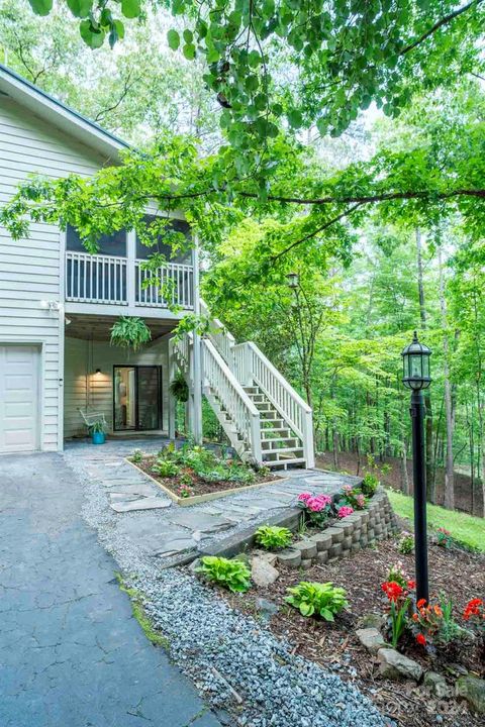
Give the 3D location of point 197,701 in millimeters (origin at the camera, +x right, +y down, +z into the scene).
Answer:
(-194, 1461, 1780)

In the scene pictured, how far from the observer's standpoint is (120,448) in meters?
8.16

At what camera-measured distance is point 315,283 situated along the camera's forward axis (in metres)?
8.75

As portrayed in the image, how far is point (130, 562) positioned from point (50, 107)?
26.3 feet

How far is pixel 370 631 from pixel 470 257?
494 centimetres

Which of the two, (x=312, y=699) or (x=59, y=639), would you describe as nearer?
(x=312, y=699)

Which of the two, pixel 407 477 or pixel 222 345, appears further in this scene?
pixel 407 477

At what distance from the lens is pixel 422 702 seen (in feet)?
6.46

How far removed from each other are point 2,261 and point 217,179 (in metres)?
6.14

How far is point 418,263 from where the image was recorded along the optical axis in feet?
42.2

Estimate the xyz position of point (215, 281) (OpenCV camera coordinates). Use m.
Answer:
(-0.31, -0.95, 4.74)

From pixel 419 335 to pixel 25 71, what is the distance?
602 inches

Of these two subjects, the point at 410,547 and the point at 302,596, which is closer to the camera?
the point at 302,596

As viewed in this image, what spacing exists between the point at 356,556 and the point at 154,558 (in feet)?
7.62

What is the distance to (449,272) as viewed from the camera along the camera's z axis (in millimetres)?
11953

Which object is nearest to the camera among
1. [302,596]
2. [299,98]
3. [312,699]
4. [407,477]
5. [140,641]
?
[312,699]

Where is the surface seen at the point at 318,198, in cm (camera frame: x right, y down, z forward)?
(75, -162, 404)

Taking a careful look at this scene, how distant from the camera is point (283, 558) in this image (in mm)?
3453

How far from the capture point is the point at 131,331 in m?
7.84

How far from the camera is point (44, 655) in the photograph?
205 cm

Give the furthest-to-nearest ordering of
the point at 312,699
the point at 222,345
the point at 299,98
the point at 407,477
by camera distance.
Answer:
the point at 407,477 > the point at 222,345 > the point at 299,98 > the point at 312,699

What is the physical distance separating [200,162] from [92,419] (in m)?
7.86

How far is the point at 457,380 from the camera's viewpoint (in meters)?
10.5
